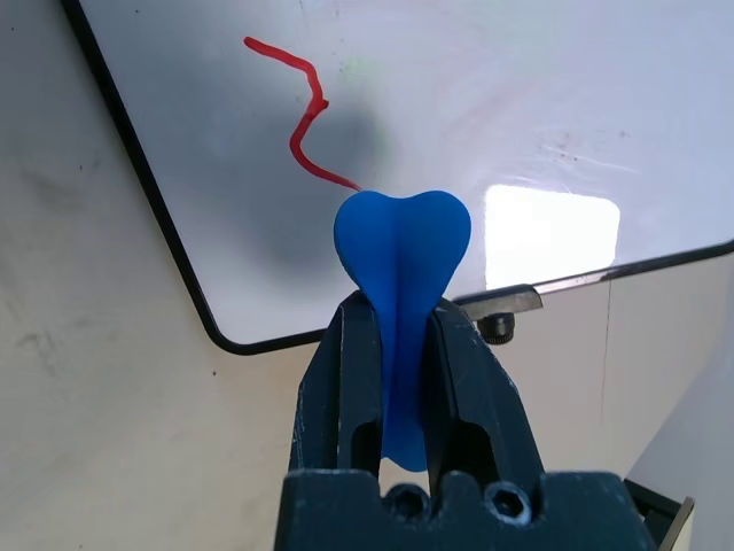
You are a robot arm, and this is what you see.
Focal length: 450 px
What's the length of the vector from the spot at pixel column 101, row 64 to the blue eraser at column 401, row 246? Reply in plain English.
The segment joining the spot at pixel column 101, row 64 and the blue eraser at column 401, row 246 has a length of 109 millimetres.
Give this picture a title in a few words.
Gripper about to wipe a red squiggle
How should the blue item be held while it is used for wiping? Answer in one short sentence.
Grip it firmly by its narrow middle and keep the wide end flat as it wipes.
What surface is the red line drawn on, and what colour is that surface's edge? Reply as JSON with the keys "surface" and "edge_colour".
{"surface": "whiteboard", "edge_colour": "black"}
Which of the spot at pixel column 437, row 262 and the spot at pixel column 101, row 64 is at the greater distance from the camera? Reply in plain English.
Comparing the spot at pixel column 101, row 64 and the spot at pixel column 437, row 262, the more distant object is the spot at pixel column 101, row 64.
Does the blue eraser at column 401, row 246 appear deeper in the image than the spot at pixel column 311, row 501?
yes
